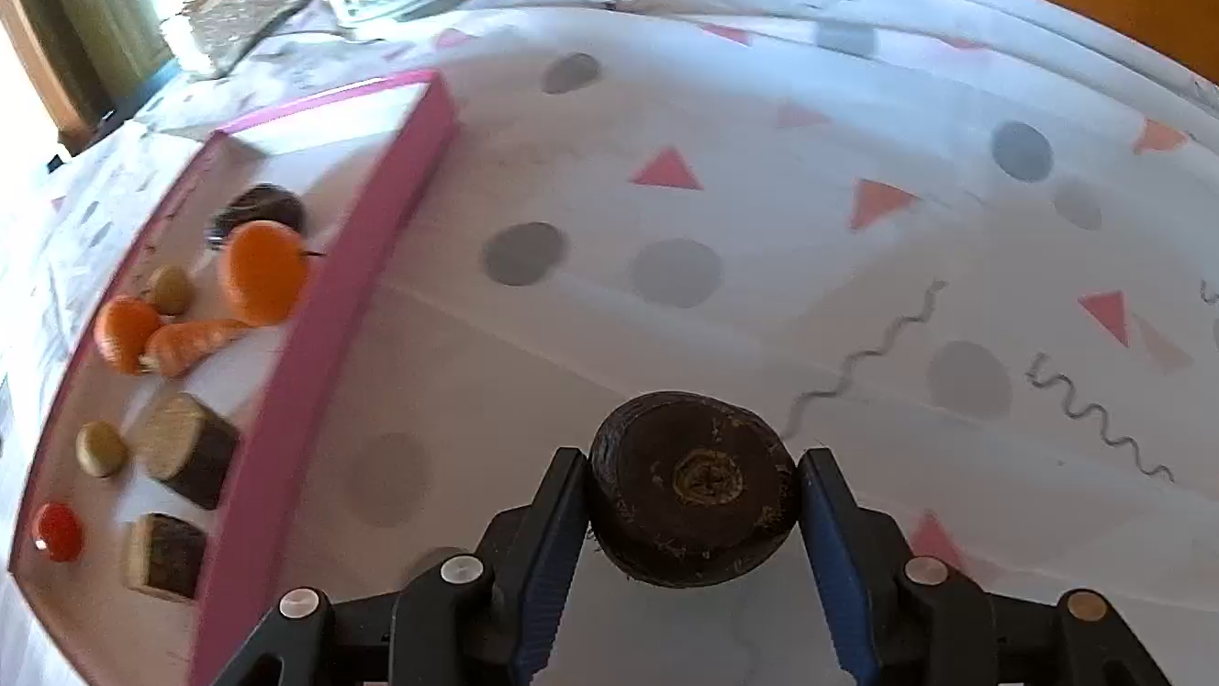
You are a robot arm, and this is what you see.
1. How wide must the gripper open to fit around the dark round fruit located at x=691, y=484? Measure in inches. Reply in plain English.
Just about 1.7 in.
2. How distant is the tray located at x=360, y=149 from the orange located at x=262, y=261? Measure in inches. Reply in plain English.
Looks like 4.3 in.
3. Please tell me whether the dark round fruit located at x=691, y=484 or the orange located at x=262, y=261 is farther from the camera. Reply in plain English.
The orange lies farther out.
